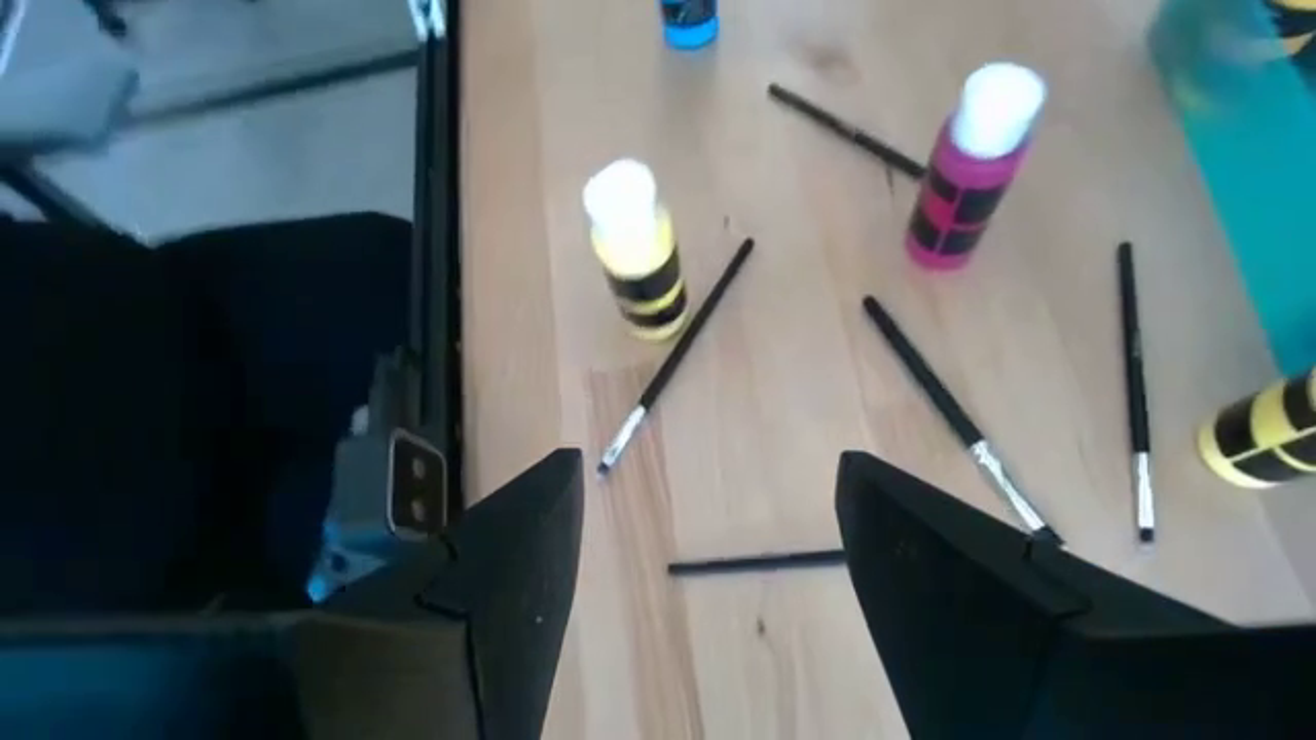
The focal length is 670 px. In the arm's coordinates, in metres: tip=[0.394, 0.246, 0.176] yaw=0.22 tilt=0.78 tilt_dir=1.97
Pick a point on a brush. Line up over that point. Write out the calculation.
Brush: pixel (751, 560)
Going straight down, the gripper lands at: (757, 586)
Gap right in the picture ≈ -0.002 m
Gap up in the picture ≈ 0.011 m
Picture right, in the arm's axes = (cos(yaw), sin(yaw)) = (cos(0.22), sin(0.22)) = (0.976, 0.218)
Picture up, in the arm's axes = (-sin(yaw), cos(yaw)) = (-0.218, 0.976)
Move = gap right × picture right + gap up × picture up = -0.002 × (0.976, 0.218) + 0.011 × (-0.218, 0.976) = (-0.004, 0.010) m
Goal = tip + move = (0.394, 0.246) + (-0.004, 0.010) = (0.390, 0.256) m
Distance to move = √((-0.004)² + 0.010²) = 0.011 m
Lined up before moving (within 0.02 m)? 0.011 < 0.02, so yes
